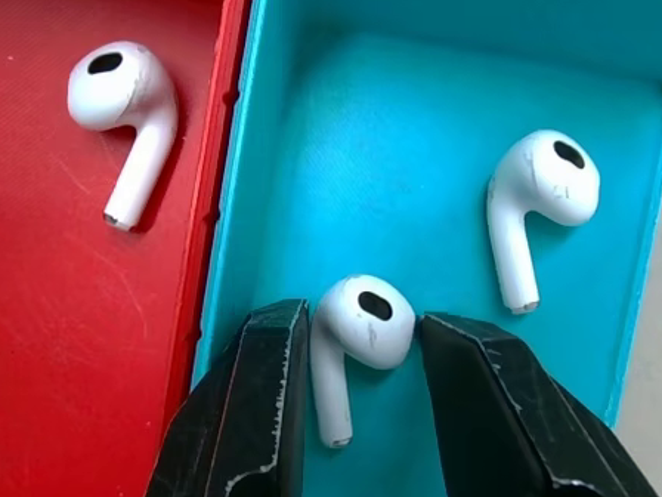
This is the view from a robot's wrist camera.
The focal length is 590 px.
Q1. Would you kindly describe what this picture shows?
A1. Black gripper fingers are around a white earbud in a blue tray, with another earbud to the right in the same tray and a third on a red surface to the left.

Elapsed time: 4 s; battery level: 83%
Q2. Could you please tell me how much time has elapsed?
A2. The elapsed time is 4 s.

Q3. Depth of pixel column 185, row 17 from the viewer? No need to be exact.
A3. approximately 11 centimetres

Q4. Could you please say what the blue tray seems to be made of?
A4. It looks like plastic.

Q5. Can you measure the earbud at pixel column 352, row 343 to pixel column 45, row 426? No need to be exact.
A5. approximately 7 centimetres

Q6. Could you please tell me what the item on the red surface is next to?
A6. The white earbud on the red surface is next to the blue tray.

